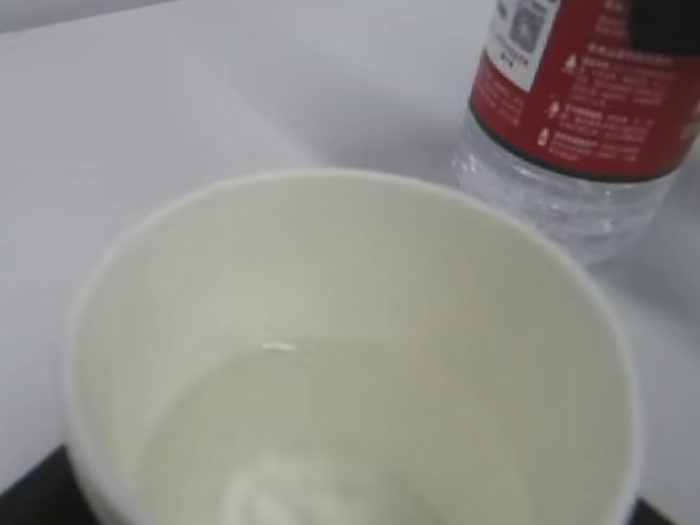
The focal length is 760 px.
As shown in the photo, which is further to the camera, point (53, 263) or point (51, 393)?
point (53, 263)

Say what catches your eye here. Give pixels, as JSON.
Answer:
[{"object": "cup", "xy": [359, 393]}, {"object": "little clear water", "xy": [328, 469]}, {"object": "bottle", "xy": [584, 98]}]

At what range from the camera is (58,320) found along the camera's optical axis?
199 mm

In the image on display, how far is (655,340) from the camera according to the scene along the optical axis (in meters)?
0.217

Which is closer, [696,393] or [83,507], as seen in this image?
[83,507]

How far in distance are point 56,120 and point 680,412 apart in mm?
233

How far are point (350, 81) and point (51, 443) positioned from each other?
8.73 inches

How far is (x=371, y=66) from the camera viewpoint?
0.356m

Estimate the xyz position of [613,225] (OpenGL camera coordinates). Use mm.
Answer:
(80, 11, -238)

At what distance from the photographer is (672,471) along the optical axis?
0.180m

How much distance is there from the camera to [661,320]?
0.737 ft

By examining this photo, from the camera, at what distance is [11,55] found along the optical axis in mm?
331

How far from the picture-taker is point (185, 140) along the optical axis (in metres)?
0.285

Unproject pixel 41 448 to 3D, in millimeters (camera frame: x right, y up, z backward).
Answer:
(-68, -41, -166)

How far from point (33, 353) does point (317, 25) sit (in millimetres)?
255

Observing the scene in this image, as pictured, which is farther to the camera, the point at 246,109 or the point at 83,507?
the point at 246,109

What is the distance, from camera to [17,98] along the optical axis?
298 mm

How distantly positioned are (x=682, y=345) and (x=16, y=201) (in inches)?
8.05
